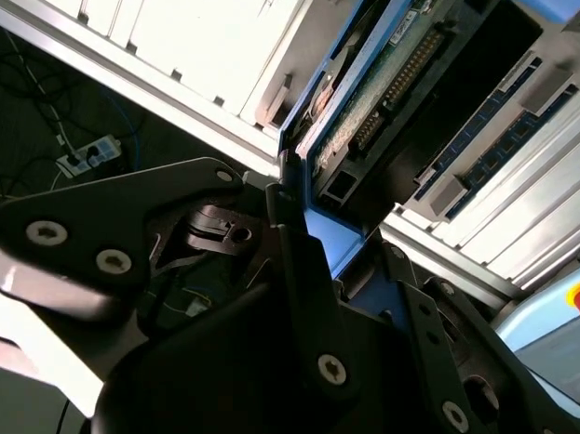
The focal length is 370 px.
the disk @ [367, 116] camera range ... 0.120 meters
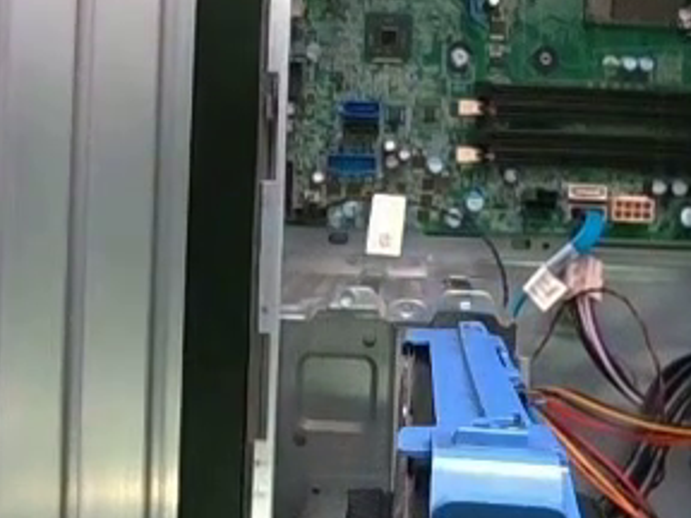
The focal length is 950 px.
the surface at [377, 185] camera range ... 0.427 meters
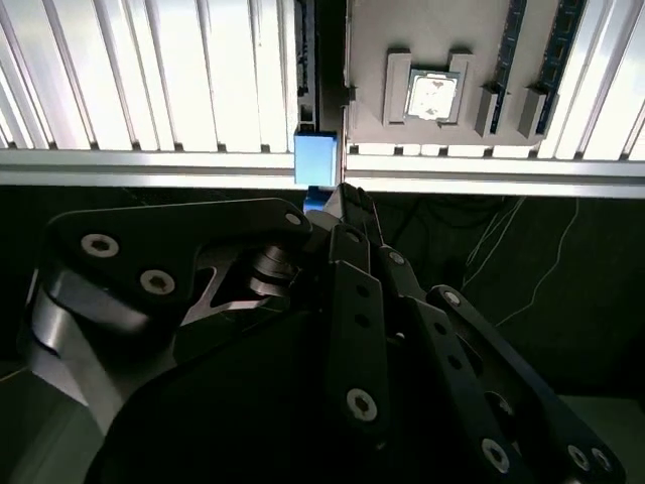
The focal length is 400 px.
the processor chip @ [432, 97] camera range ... 0.309 meters
